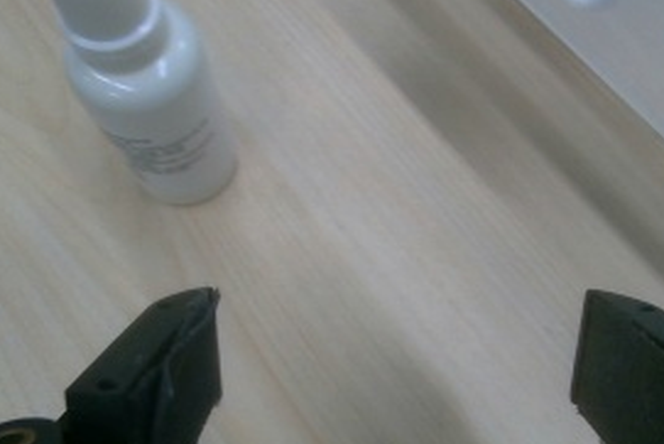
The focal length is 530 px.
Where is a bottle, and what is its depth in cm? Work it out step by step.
Location: (150, 104)
Edges: (86, 108), (208, 72)
Size in pixels = √((208 - 86)² + (108 - 72)²) = 127 px
True size ≈ 2.7 cm
Distance = focal length · true size / size in pixels = 530 · 2.7 / 127 = 11.3 cm
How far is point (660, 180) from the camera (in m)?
0.167
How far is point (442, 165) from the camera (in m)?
0.166
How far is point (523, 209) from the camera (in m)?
0.163
